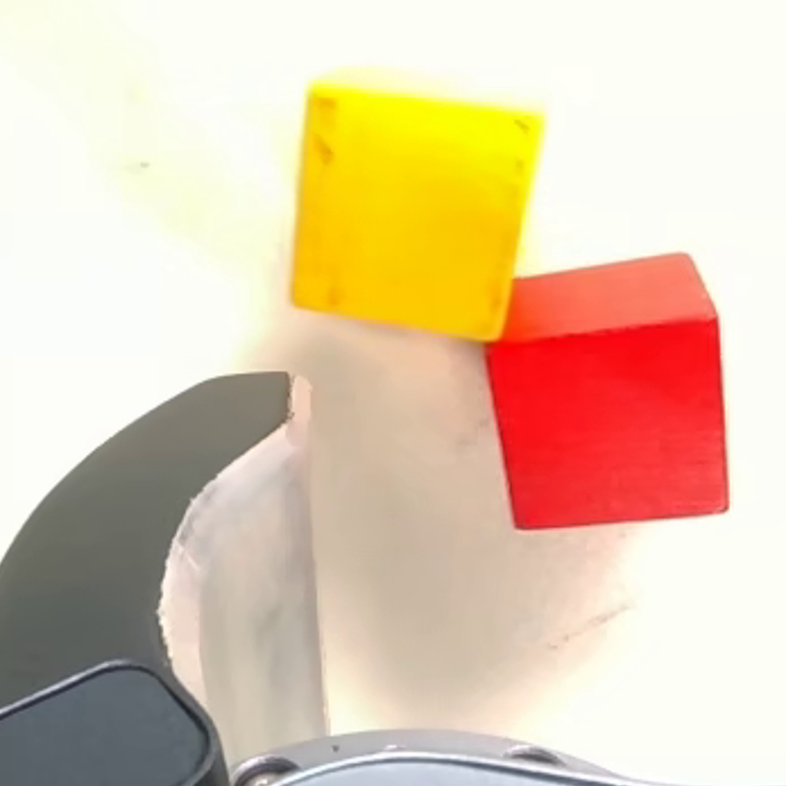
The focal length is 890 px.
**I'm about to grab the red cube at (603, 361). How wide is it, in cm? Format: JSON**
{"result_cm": 3.9}

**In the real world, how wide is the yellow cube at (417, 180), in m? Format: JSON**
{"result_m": 0.038}

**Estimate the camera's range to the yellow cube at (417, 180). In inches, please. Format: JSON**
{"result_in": 5.9}

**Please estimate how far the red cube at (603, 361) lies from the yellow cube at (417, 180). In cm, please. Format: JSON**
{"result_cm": 4.6}

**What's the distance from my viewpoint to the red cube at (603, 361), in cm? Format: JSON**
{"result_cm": 15.8}

